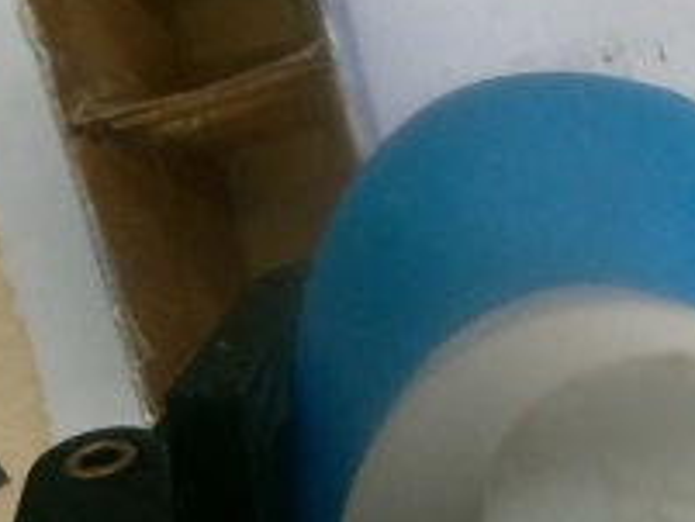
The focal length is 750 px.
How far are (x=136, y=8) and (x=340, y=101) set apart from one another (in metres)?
0.169

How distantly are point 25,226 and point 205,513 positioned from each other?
43.6 cm

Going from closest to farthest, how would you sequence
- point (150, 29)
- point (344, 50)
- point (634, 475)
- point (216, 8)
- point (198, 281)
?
point (634, 475) → point (344, 50) → point (198, 281) → point (150, 29) → point (216, 8)

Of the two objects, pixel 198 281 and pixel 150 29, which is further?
pixel 150 29

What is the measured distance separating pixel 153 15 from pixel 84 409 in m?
0.233

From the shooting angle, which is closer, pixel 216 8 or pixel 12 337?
pixel 216 8

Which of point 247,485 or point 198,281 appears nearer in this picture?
point 247,485

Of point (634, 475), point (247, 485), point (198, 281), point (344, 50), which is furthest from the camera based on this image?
point (198, 281)

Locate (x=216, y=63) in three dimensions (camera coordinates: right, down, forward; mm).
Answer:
(-73, -113, 445)

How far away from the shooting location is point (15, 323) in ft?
1.605

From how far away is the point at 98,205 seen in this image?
294 millimetres

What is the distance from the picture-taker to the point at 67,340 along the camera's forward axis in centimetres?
47.5

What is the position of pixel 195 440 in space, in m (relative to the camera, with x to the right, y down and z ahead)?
(-0.015, 0.018, 0.077)

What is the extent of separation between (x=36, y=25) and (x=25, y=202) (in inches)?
8.09

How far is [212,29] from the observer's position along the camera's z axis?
17.48 inches

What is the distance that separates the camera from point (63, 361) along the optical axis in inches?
18.75

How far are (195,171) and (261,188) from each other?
0.052 meters

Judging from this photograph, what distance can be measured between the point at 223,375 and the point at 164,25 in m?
0.379

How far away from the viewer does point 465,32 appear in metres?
0.430

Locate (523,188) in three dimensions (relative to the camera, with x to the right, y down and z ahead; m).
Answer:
(0.018, -0.008, 0.076)

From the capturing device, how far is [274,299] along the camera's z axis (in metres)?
0.099

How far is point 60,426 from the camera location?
1.569ft

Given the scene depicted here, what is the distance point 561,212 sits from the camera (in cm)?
7.4
